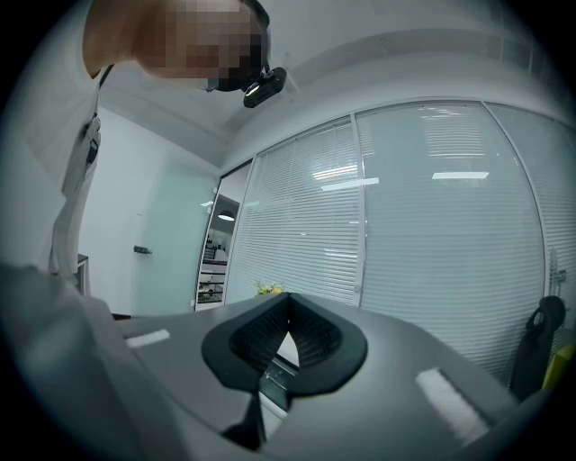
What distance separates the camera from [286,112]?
4.529ft

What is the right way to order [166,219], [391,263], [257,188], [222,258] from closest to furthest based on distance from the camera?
[391,263], [257,188], [166,219], [222,258]

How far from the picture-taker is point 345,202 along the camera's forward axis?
2.383 feet

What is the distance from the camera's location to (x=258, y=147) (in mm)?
1490

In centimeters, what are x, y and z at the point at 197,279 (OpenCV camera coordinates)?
(-134.3, 75.0, 171.6)

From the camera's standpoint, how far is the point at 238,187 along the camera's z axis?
218.4cm

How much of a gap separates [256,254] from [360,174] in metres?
0.905

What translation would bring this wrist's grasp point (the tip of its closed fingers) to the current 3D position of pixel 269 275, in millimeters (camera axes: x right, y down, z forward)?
(-128, 271, 809)

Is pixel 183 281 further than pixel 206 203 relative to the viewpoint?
No

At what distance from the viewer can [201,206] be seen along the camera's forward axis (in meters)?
1.816

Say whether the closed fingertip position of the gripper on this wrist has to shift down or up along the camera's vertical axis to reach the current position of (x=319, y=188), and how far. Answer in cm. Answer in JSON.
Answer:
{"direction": "up", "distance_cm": 31.4}

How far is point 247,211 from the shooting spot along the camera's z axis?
1268mm

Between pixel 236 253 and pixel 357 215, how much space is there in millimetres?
1054

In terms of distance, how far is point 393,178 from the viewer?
580 millimetres

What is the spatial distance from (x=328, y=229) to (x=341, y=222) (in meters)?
0.084

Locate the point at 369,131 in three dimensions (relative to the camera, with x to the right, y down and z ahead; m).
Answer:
(0.537, -0.646, 0.716)

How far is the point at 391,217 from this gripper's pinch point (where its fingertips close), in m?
0.674

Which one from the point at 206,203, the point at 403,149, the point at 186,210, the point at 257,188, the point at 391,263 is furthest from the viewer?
the point at 206,203

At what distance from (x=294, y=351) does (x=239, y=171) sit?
2113 millimetres

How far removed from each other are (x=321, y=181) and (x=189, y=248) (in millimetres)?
1905

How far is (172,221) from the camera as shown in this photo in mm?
1505

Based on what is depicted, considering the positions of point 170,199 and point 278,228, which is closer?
point 278,228

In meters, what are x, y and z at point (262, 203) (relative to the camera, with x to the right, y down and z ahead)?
(-0.233, -0.225, 1.170)

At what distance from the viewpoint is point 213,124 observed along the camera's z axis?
1949 mm

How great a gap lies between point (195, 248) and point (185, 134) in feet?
6.001

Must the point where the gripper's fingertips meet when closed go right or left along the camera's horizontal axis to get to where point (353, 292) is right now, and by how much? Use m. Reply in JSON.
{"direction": "right", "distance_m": 0.314}

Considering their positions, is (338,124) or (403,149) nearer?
(403,149)
